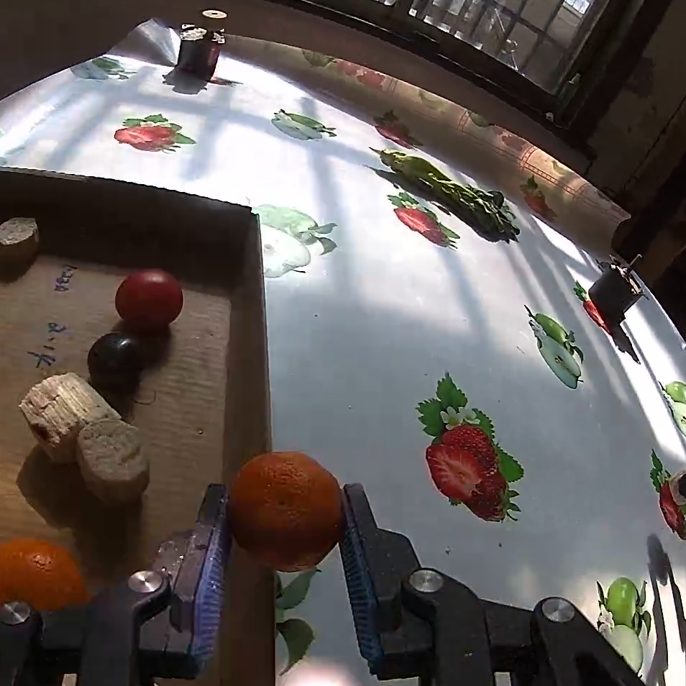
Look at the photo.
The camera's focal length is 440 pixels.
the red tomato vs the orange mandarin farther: the red tomato
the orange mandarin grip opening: 28 mm
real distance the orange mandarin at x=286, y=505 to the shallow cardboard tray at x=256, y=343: 94 mm
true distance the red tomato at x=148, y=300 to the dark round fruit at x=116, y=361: 35 mm
